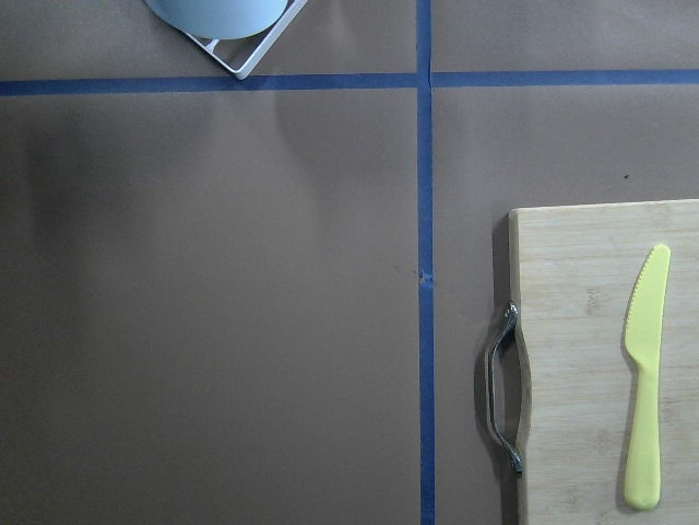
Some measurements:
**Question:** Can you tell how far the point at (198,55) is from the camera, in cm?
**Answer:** Roughly 34.1 centimeters.

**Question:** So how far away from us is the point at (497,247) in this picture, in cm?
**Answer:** Roughly 34.4 centimeters.

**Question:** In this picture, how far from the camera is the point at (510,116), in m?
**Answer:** Roughly 0.342 meters.

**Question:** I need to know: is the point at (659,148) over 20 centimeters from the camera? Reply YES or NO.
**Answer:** YES.

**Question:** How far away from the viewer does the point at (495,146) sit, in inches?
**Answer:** Roughly 13.5 inches.

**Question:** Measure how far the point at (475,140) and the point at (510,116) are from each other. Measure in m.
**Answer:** Roughly 0.028 meters.

